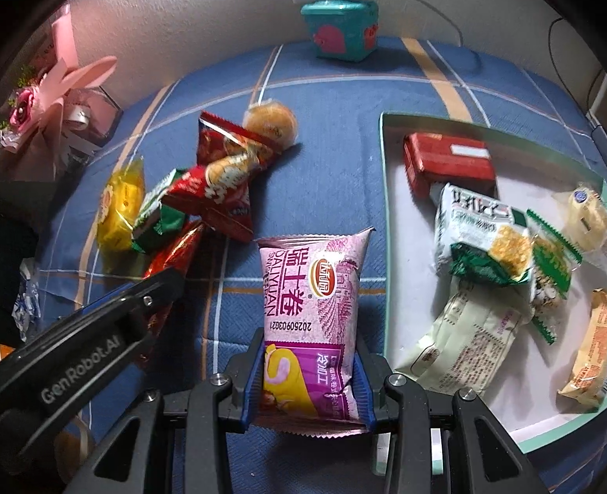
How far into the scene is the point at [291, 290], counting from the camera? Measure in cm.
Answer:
Looks like 10.1 cm.
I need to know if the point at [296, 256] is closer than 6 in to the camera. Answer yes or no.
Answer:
Yes.
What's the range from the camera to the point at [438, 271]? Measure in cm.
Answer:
The point at [438, 271] sits about 11.4 cm away.
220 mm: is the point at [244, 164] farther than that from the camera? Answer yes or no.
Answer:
No.
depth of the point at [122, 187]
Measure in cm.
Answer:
The point at [122, 187] sits about 18.3 cm away.
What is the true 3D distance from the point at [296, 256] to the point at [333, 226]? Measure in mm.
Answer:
approx 62 mm
